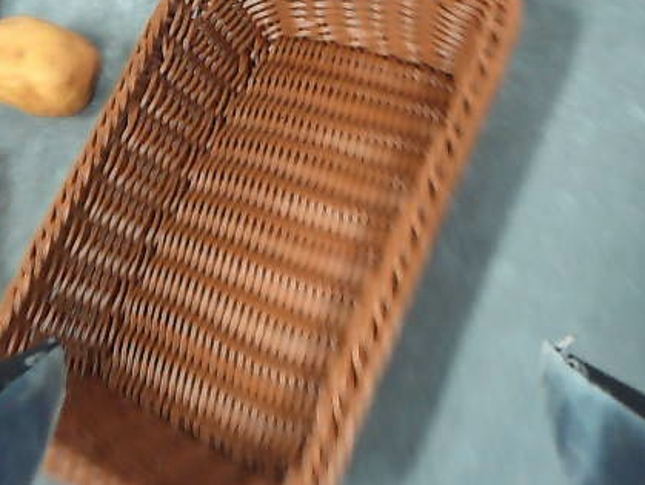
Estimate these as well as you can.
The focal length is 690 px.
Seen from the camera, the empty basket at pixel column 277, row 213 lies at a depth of 15 in.
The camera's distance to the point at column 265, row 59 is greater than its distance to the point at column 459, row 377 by 3 in.
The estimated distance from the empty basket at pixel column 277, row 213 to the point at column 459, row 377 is 5 in.
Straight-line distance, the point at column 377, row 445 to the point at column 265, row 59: 9 in.
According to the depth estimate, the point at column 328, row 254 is 14 in from the camera.
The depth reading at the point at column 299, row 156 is 15 in.
